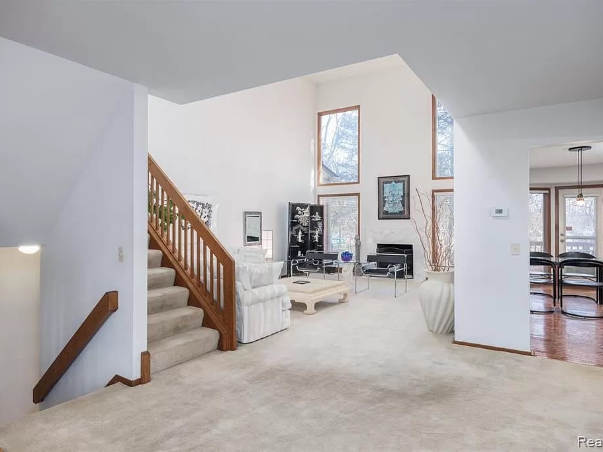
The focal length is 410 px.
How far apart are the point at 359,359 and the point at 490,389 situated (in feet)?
3.84

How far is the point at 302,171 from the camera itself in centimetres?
1077

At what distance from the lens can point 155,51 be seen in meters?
2.69

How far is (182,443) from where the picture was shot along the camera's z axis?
7.86 feet

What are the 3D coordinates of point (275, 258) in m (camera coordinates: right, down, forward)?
(-0.63, 0.78, 9.78)

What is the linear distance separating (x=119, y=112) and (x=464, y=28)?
264 centimetres

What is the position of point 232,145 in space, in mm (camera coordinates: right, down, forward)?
(-1427, -1664, 8482)

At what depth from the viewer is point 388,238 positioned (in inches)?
399

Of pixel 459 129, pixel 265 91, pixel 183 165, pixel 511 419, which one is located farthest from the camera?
pixel 265 91

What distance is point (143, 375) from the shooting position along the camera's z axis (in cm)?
332

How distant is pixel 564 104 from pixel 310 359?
3.40m

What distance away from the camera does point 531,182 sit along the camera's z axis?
857 centimetres

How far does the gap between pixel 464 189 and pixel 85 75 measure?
362 centimetres

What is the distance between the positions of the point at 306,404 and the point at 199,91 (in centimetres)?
268

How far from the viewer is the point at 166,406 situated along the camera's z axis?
2.89m

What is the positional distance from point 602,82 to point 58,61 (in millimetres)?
4110

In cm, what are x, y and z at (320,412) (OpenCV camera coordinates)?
(13, 127, 277)

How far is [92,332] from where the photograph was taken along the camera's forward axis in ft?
11.4

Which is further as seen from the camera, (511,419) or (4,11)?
(511,419)

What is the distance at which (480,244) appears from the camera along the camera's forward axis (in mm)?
4198

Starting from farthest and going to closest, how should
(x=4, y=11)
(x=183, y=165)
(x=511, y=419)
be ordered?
(x=183, y=165), (x=511, y=419), (x=4, y=11)

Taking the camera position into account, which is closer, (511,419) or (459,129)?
(511,419)

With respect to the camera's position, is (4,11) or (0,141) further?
(0,141)
